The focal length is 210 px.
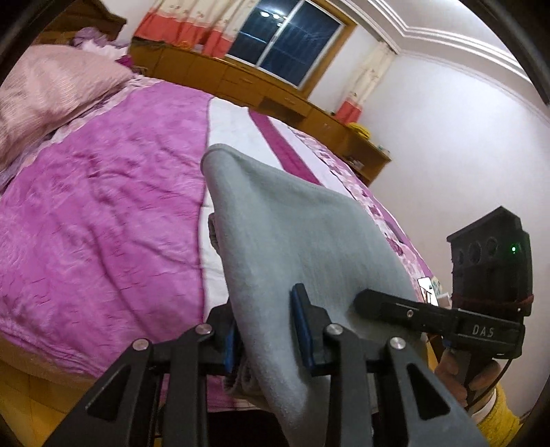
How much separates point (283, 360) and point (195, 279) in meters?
0.204

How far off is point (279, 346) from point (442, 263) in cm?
212.8

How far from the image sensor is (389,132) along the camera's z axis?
6.785 feet

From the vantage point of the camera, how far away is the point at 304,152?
1087 millimetres

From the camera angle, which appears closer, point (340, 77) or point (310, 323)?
point (310, 323)

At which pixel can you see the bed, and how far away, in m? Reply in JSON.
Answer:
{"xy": [103, 224], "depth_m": 0.231}

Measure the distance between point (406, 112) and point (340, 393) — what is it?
289.0cm

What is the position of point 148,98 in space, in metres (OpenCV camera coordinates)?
(-0.506, -0.586, 0.658)

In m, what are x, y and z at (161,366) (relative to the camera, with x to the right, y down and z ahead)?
(-0.041, 0.051, 0.063)

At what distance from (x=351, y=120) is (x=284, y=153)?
7.920 feet

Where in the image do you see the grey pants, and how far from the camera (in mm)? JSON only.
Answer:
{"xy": [292, 241], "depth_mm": 137}

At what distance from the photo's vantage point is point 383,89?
211.0cm

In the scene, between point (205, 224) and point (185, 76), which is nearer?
point (205, 224)

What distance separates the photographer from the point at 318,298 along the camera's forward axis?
12.7cm

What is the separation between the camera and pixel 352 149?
2361 millimetres

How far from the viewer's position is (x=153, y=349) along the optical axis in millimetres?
69

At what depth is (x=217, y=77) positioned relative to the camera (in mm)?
1752

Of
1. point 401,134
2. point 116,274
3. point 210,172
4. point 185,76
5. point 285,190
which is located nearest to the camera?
point 210,172

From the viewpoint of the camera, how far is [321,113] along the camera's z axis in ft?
7.383
